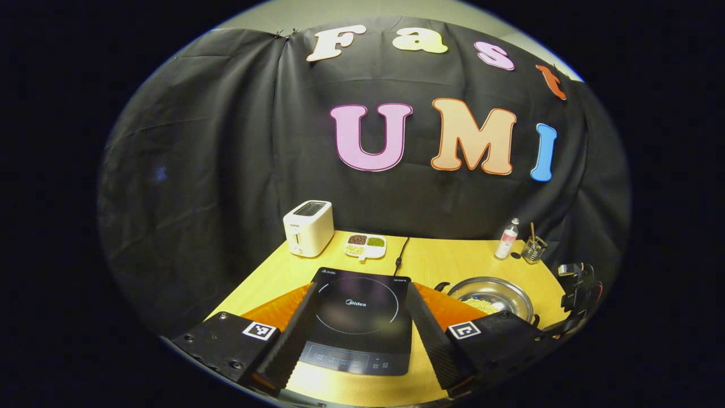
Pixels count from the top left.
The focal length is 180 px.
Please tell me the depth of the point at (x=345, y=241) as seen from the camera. ~71.0 cm
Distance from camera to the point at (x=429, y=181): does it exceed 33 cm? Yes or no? yes
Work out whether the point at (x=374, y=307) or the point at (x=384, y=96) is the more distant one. the point at (x=384, y=96)
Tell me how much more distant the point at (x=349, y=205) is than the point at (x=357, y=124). ~14.0 cm
